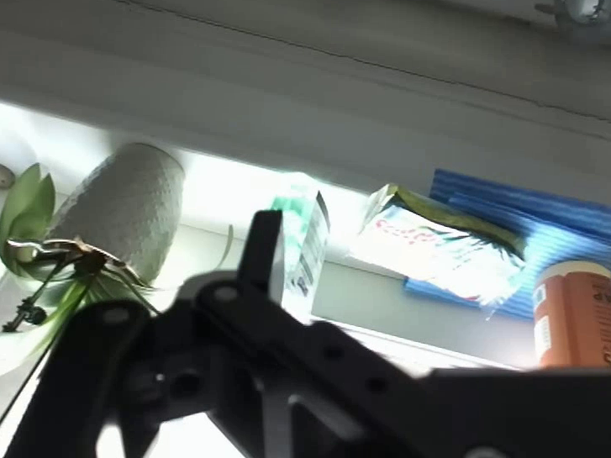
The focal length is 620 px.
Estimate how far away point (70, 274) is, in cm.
42.7
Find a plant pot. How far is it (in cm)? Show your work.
Position in the image: (119, 211)
Opposite edges: (80, 183), (177, 225)
Size in the image = √((177 − 80)² + (225 − 183)²) = 106 px
True size ≈ 7.5 cm
Distance from the camera = focal length × true size ÷ size in the image = 620 × 7.5 ÷ 106 = 43.9 cm
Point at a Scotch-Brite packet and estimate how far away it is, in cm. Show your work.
Position in the image: (429, 242)
Opposite edges: (365, 217), (519, 277)
Size in the image = √((519 − 365)² + (277 − 217)²) = 165 px
True size ≈ 12.6 cm
Distance from the camera = focal length × true size ÷ size in the image = 620 × 12.6 ÷ 165 = 47.3 cm
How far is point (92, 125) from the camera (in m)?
0.482
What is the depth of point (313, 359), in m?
0.089
